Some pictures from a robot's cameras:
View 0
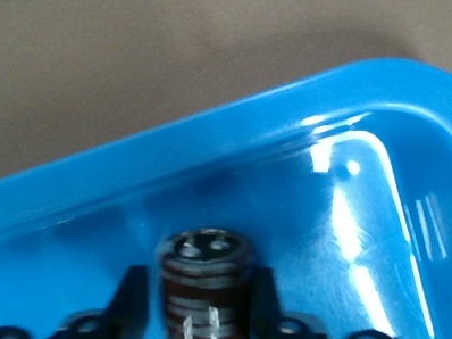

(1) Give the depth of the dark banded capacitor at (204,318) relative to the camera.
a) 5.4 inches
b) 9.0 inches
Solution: a) 5.4 inches
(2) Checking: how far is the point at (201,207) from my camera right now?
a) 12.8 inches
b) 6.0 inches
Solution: b) 6.0 inches
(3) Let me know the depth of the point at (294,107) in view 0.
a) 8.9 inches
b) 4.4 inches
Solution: b) 4.4 inches
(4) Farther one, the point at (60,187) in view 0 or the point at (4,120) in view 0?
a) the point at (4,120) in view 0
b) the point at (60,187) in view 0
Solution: a) the point at (4,120) in view 0
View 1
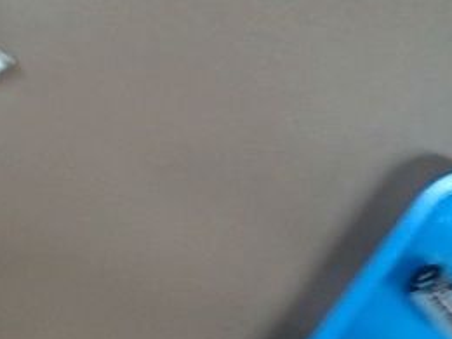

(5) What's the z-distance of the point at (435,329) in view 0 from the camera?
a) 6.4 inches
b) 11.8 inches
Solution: a) 6.4 inches
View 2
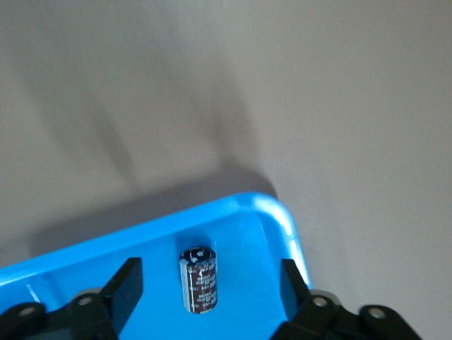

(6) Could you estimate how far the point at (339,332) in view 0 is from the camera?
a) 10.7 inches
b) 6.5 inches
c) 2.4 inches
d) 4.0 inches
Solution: b) 6.5 inches
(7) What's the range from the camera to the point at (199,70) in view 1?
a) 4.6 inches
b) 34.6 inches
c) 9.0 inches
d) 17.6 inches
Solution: d) 17.6 inches
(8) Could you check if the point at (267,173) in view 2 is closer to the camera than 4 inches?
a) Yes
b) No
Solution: b) No
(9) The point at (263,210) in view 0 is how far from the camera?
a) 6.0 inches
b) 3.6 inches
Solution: a) 6.0 inches
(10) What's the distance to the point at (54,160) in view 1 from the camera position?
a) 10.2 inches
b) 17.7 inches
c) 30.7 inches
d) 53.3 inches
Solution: b) 17.7 inches
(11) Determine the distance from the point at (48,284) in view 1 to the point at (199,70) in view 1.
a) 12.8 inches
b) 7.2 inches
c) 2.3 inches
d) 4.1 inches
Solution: b) 7.2 inches
